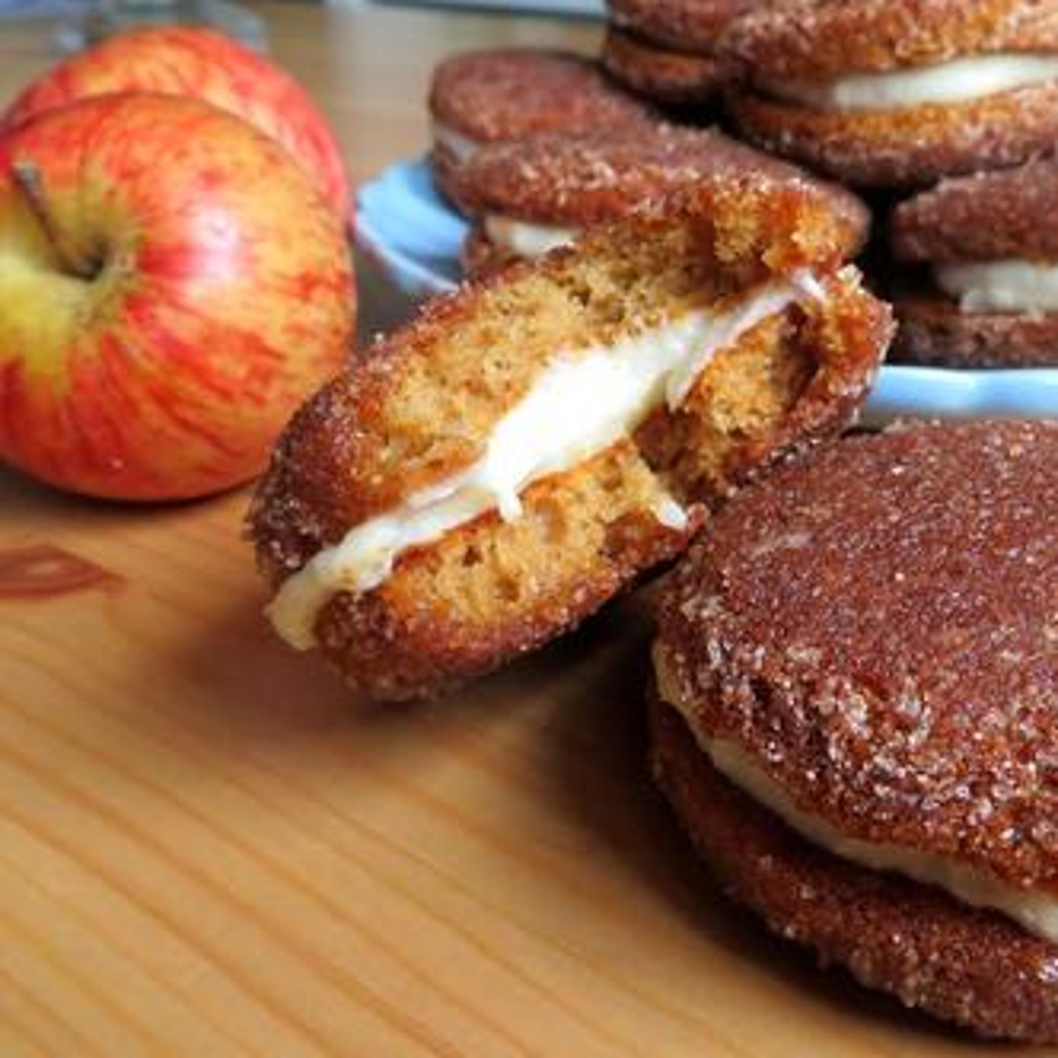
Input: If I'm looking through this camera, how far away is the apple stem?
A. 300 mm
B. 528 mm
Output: A
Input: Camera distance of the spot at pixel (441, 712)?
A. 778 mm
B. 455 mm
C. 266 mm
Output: C
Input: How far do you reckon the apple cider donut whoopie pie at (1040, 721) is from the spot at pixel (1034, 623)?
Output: 13 mm
